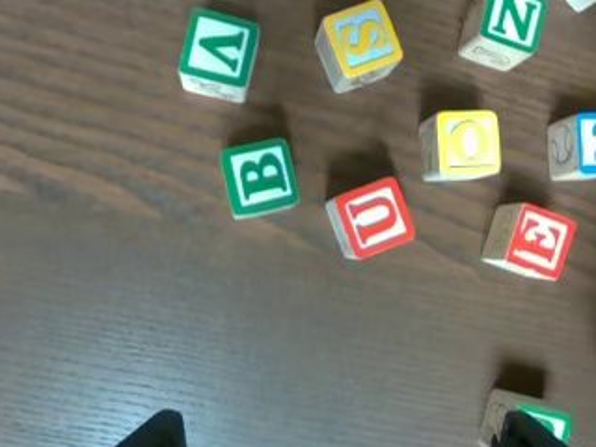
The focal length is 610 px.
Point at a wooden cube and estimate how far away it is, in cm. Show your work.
Pixel: (216, 58)
Opposite edges: (185, 47), (253, 63)
Size in the image = √((253 - 185)² + (63 - 47)²) = 70 px
Real size ≈ 3.0 cm
Distance from the camera = focal length · real size / size in the image = 610 · 3.0 / 70 = 26.1 cm
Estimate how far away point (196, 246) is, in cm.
29.0
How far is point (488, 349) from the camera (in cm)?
31.3
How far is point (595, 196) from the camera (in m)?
0.324
